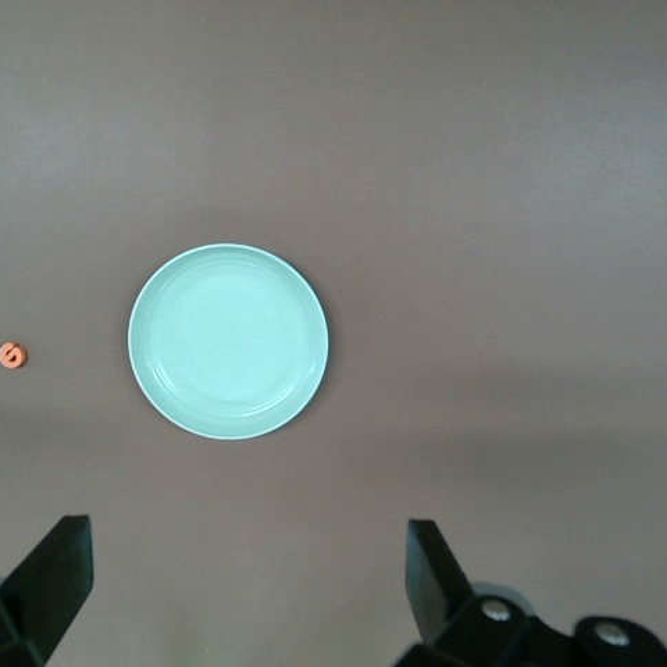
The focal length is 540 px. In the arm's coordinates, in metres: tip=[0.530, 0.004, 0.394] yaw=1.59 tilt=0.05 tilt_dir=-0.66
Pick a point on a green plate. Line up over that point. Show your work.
Green plate: at (228, 341)
Going straight down, the gripper lands at: (287, 334)
Offset right in the picture ≈ -0.061 m
Offset up in the picture ≈ -0.006 m
Picture right, in the arm's axes = (cos(yaw), sin(yaw)) = (cos(1.59), sin(1.59)) = (-0.019, 1.000)
Picture up, in the arm's axes = (-sin(yaw), cos(yaw)) = (-1.000, -0.019)
Move = offset right * picture right + offset up * picture up = -0.061 * (-0.019, 1.000) + (-0.006) * (-1.000, -0.019) = (0.007, -0.061) m
New position = tip + move = (0.530, 0.004) + (0.007, -0.061) = (0.537, -0.057) m
Length of the move = sqrt(0.007^2 + (-0.061)^2) = 0.061 m
Lined up to begin with (within 0.02 m)? 0.061 >= 0.02, so no
